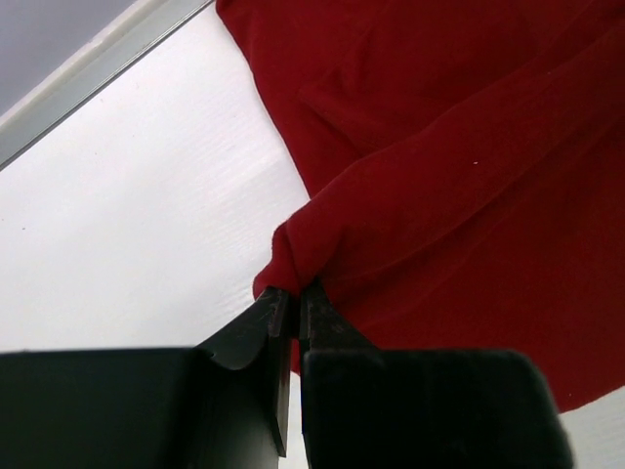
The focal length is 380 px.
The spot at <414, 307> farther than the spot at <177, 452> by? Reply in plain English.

The spot at <414, 307> is farther by 13.4 cm.

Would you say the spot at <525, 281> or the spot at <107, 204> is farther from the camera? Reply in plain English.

Probably the spot at <107, 204>.

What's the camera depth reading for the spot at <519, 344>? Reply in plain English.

I'd estimate 16.9 cm.

